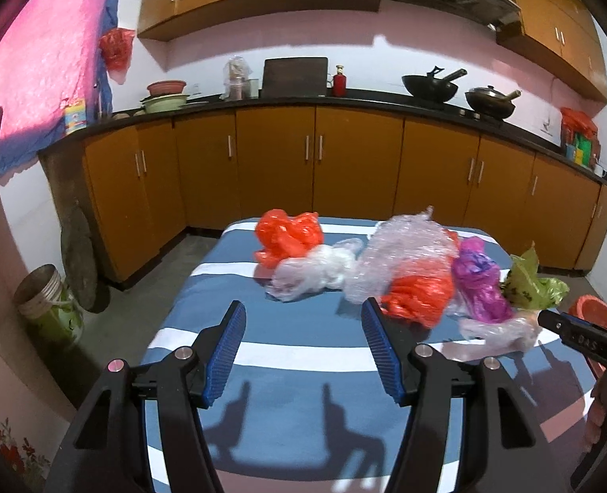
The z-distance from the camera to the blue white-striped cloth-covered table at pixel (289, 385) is 0.18 meters.
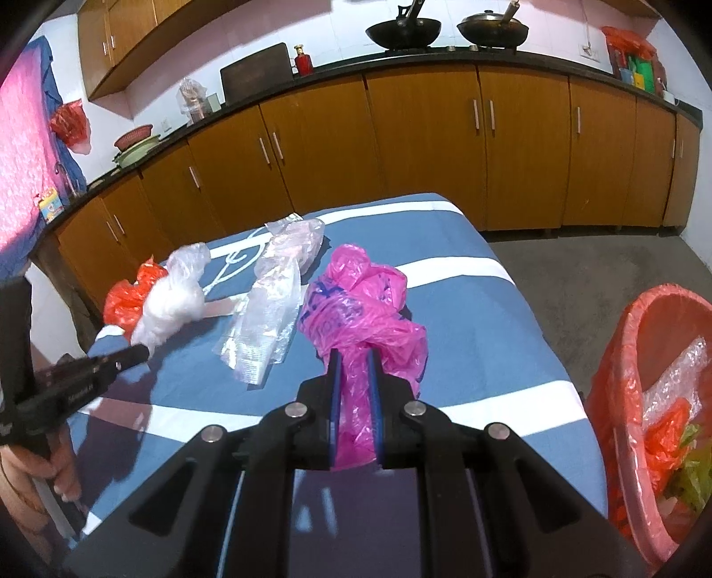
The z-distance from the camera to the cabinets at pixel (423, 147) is 0.81 meters.
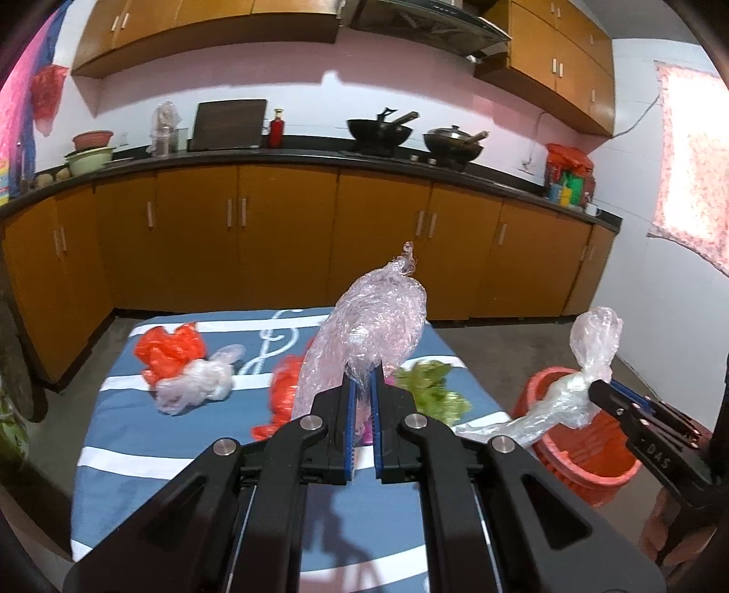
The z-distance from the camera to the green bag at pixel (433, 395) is 0.26 meters.
